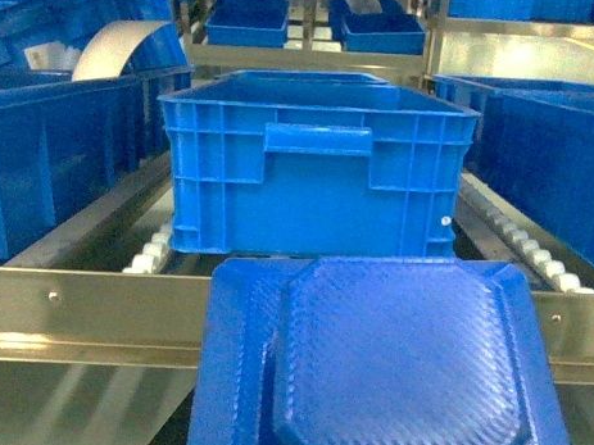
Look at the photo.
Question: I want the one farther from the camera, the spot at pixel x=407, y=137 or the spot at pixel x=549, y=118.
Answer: The spot at pixel x=549, y=118 is more distant.

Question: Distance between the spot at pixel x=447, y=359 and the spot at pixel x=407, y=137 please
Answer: Roughly 0.466 m.

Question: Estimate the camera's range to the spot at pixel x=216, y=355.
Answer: Roughly 0.067 m from the viewpoint.

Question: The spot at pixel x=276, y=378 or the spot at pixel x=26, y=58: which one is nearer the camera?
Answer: I'd say the spot at pixel x=276, y=378.

